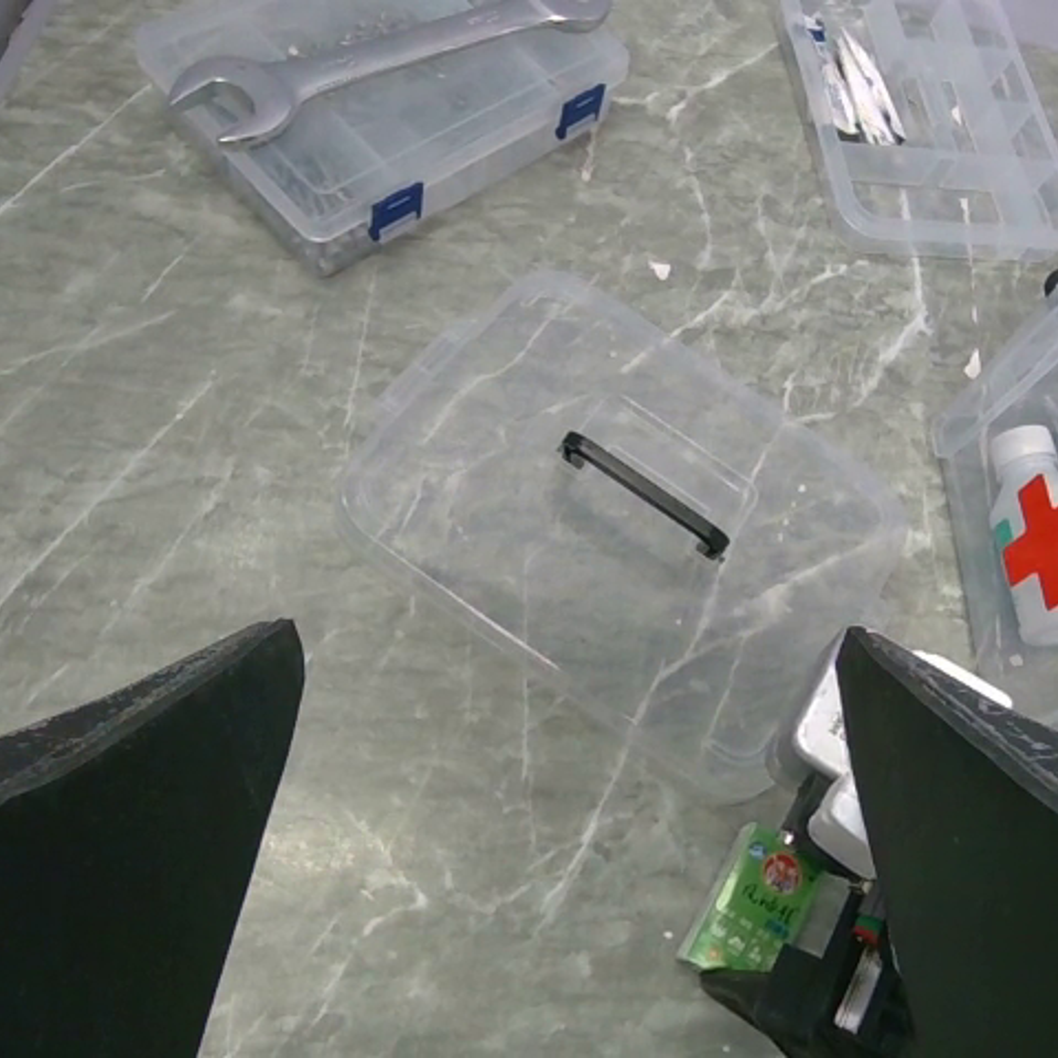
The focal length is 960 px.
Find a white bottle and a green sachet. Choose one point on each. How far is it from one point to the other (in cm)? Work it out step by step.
White bottle: at (1052, 549), depth ≈ 39.7 cm
Green sachet: at (754, 913), depth ≈ 35.0 cm
Offset in the image plane ≈ 18.8 cm
Depth offset = 39.7 - 35.0 = 4.7 cm
Straight-line distance = √(offset in the image plane² + depth offset²) = √(18.8² + 4.7²) = 19.4 cm
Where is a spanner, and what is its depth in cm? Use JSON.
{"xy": [287, 82], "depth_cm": 41.9}
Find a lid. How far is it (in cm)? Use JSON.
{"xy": [547, 472], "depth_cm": 42.8}
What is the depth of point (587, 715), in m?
0.387
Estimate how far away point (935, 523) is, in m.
0.465
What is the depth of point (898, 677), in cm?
12.2
